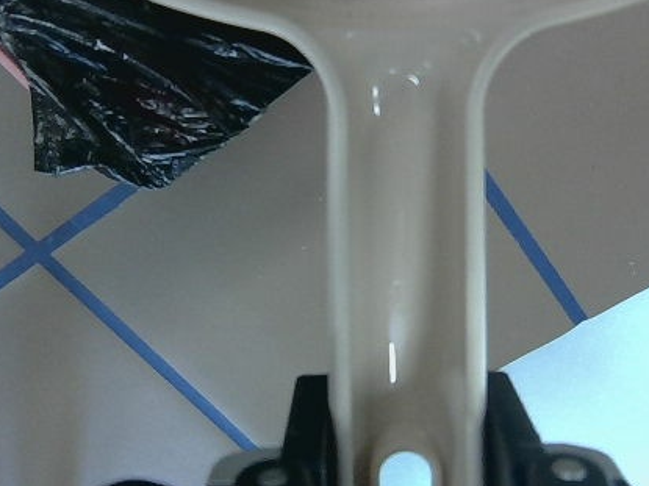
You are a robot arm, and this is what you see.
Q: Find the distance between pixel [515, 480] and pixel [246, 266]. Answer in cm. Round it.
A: 33
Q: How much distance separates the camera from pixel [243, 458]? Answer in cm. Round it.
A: 12
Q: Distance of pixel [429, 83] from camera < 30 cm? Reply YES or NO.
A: YES
